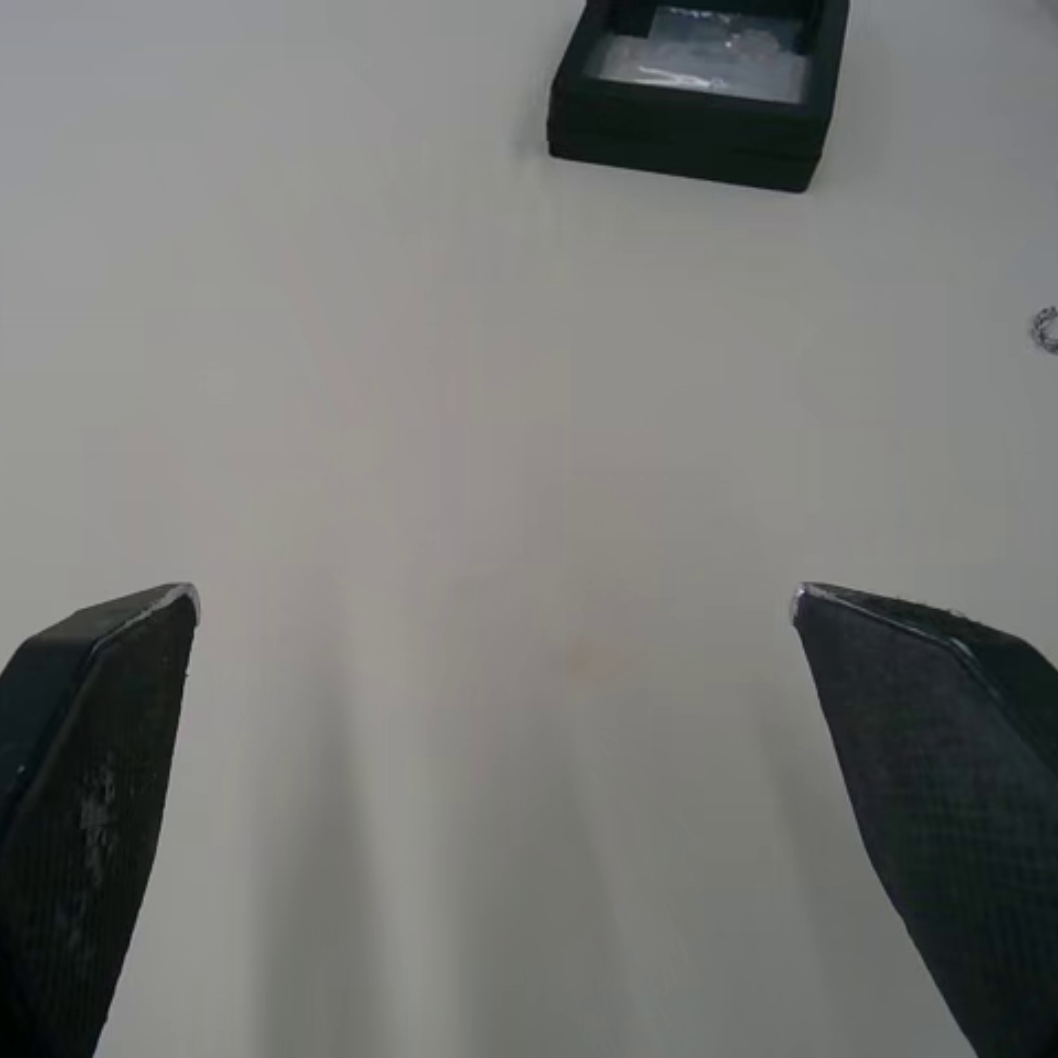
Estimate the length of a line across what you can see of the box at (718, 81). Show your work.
Real size ≈ 6.8 cm
Edges: (562, 59), (833, 98)
Apparent size = √((833 - 562)² + (98 - 59)²) = 274 px
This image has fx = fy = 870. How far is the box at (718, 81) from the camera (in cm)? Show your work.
Depth = focal length × real size / apparent size = 870 × 6.8 / 274 = 21.6 cm
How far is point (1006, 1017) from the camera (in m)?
0.065
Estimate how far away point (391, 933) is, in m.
0.135
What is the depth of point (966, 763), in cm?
7.0
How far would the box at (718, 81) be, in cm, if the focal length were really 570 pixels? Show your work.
Depth = focal length × real size / apparent size = 570 × 6.8 / 274 = 14.1 cm
